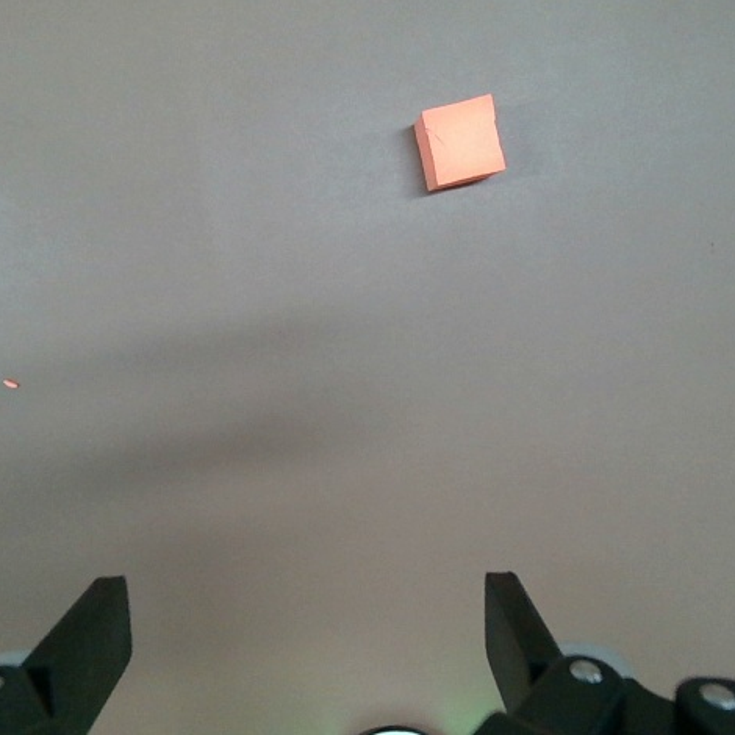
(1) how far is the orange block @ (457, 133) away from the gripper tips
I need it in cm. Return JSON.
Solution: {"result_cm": 44.4}
